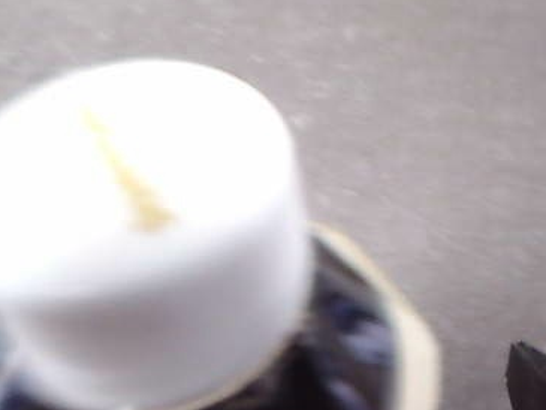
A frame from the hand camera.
Should the robot shift its gripper right or left to make more space between the gripper and the white cap at (120, 214)? Format: JSON Answer: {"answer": "right"}
From the gripper's fingertips, is the dark oolong bottle at (214, 391) farther than 6 centimetres away in a straight line? Format: JSON Answer: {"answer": false}
The dark oolong bottle at (214, 391) won't move. To reach it, does the white cap at (120, 214) go up or down in the image? Format: JSON Answer: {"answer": "down"}
